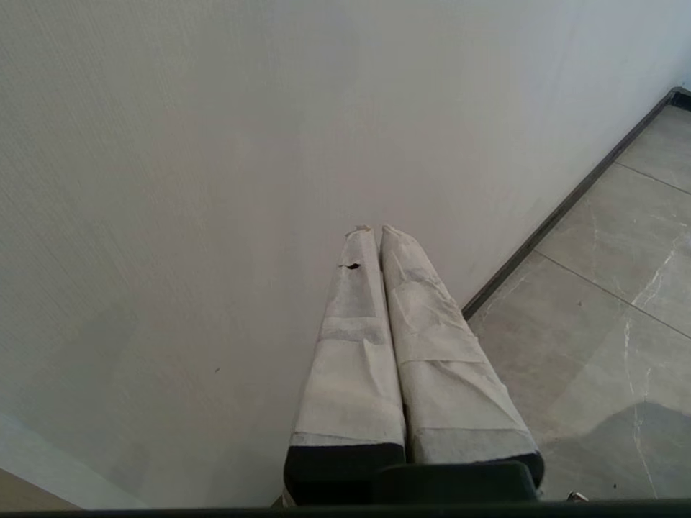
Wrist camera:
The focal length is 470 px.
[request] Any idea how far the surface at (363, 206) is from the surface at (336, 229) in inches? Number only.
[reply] 1.4
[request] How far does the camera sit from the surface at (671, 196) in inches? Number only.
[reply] 45.7
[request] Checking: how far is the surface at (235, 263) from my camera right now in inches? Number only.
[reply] 13.4
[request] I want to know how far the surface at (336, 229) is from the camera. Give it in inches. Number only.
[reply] 16.6
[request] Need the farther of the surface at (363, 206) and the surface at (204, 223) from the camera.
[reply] surface at (363, 206)
